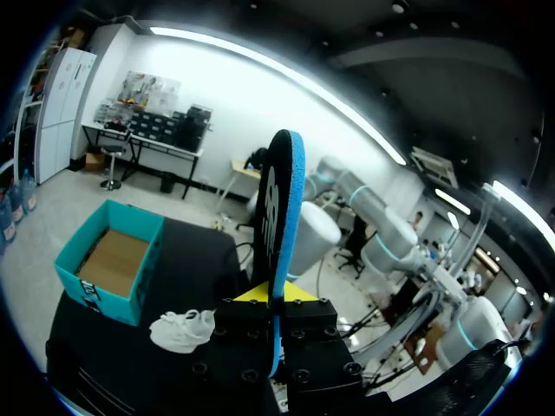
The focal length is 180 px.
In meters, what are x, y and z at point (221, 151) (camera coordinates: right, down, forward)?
(-0.968, -1.051, 2.899)

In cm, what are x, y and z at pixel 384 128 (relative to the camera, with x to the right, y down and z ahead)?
(225.7, -178.9, 312.3)

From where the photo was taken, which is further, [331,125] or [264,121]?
[331,125]

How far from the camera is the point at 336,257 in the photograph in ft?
10.531

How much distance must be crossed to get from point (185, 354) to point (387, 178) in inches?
206.53

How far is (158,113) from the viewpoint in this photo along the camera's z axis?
6.367 feet

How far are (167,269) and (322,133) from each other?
3453 mm

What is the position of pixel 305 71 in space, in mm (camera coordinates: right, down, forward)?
(418, -2166, 2171)

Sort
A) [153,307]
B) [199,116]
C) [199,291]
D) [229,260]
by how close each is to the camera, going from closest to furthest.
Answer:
[153,307] → [199,291] → [229,260] → [199,116]

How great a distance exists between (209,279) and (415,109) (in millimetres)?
4104

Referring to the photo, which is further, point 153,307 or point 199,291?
point 199,291

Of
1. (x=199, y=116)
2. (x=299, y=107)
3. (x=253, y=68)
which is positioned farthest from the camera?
(x=299, y=107)

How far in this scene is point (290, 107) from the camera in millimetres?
2874

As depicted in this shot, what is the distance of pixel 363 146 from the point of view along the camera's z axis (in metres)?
3.663

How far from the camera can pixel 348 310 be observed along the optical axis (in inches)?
78.42

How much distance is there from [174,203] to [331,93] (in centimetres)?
301.4

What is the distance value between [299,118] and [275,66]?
1.108 m

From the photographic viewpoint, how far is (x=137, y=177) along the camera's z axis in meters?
2.431

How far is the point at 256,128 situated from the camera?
2.891m

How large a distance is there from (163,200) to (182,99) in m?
1.669

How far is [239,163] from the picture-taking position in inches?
116.67

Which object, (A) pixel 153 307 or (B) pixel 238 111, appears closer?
(A) pixel 153 307

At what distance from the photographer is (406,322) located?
596mm
